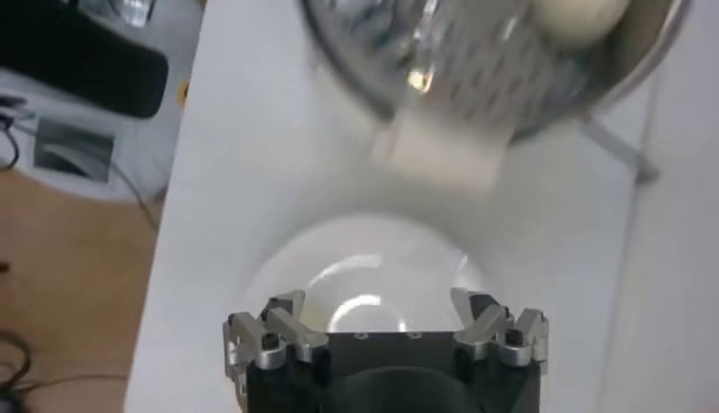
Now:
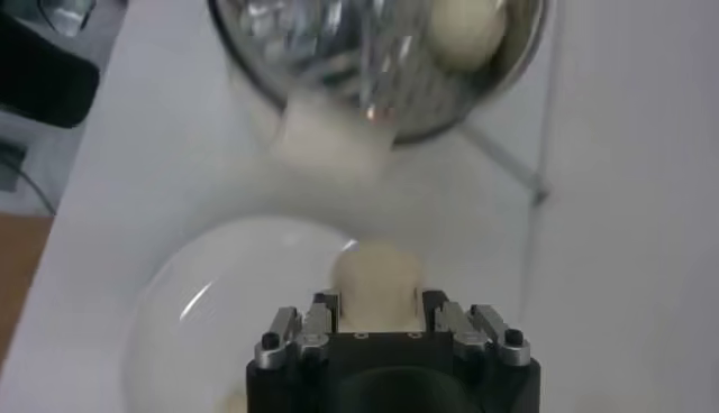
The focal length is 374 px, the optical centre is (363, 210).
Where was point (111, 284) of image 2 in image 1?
[213, 284]
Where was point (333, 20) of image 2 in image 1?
[428, 10]
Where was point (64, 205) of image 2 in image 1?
[165, 211]
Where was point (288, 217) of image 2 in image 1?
[373, 212]
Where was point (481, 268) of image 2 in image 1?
[575, 258]
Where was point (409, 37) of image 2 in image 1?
[514, 18]
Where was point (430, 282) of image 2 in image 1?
[521, 274]
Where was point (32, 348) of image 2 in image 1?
[153, 342]
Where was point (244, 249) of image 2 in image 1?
[333, 248]
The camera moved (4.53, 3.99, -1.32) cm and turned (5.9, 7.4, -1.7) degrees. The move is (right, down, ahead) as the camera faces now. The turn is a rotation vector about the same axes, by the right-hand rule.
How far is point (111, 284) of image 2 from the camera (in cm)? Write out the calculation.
Match in image 1: (213, 284)
Lens distortion: small
Corrected for the turn = (213, 284) rotated by (-5.9, -7.4, 1.7) degrees = (145, 326)
Shift in y = 326 - 284 = 42 px
Pixels from centre = 326 - 210 = 116 px
Depth = (focal length * move down - pixels from centre * move ahead) / shift = (374 * 3.99 - 116 * (-1.32)) / 42 = (1492.26 - (-153.12)) / 42 = 1645.38 / 42 = 39.2 cm
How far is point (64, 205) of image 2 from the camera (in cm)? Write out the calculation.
Match in image 1: (165, 211)
Lens distortion: small
Corrected for the turn = (165, 211) rotated by (-5.9, -7.4, 1.7) degrees = (96, 244)
Shift in y = 244 - 205 = 39 px
Pixels from centre = 244 - 210 = 34 px
Depth = (focal length * move down - pixels from centre * move ahead) / shift = (374 * 3.99 - 34 * (-1.32)) / 39 = (1492.26 - (-44.88)) / 39 = 1537.14 / 39 = 39.4 cm
